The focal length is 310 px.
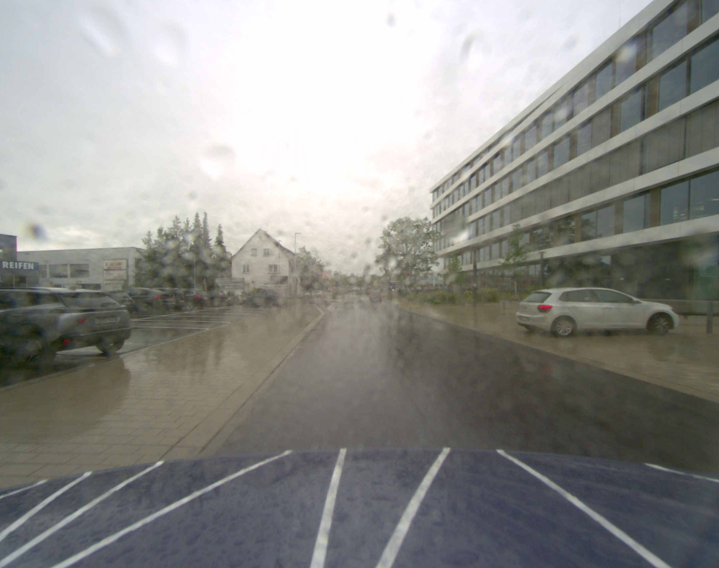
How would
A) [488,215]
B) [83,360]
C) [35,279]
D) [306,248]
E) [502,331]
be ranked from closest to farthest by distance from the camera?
[83,360] < [502,331] < [35,279] < [488,215] < [306,248]

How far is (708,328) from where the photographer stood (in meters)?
9.13

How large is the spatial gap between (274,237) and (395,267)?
24.7 m

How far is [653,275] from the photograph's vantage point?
2636cm

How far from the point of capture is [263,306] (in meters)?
28.8

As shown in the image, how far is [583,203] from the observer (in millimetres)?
31308

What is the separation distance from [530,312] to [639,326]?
8.84 feet

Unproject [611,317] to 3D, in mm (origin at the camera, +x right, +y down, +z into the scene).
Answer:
(6993, 951, 8890)

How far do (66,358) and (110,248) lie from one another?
74.5 m

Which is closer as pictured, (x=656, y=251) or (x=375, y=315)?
(x=656, y=251)

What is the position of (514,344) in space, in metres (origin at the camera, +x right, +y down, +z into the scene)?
(4.37, 1.73, 8.87)

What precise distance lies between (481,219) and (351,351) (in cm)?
5227

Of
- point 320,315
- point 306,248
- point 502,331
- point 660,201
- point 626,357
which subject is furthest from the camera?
point 306,248

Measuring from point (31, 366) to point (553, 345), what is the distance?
1200 cm

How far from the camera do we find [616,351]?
29.0ft

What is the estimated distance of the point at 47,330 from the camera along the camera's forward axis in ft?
17.6

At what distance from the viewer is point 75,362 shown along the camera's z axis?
258 inches

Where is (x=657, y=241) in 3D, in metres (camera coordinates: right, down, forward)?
(22.42, -3.15, 24.57)

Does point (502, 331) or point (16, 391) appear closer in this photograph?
point (16, 391)

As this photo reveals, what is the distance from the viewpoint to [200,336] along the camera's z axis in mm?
10658

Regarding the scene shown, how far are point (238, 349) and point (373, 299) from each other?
128 feet

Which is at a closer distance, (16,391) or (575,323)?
(16,391)

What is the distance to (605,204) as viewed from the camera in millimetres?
29888
